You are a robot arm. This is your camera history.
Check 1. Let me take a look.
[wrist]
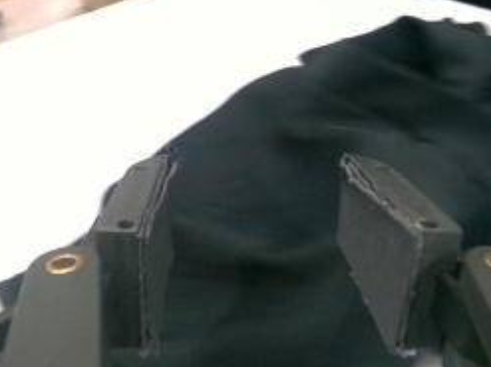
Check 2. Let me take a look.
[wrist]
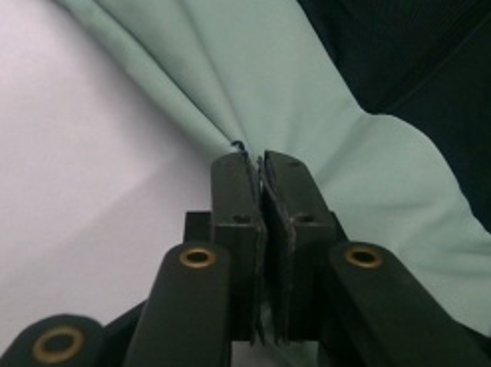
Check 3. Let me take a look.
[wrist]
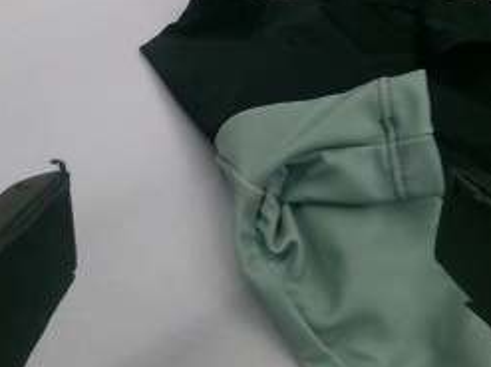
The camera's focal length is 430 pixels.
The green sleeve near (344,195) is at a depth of 15cm.
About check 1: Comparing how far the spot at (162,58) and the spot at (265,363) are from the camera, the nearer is the spot at (265,363).
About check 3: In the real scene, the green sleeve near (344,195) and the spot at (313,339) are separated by 5cm, point to point.
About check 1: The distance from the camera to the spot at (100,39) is 42cm.
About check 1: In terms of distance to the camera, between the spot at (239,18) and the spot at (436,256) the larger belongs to the spot at (239,18).
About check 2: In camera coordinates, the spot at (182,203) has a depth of 12cm.
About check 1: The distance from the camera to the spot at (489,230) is 21cm.
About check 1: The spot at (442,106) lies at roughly 22cm from the camera.
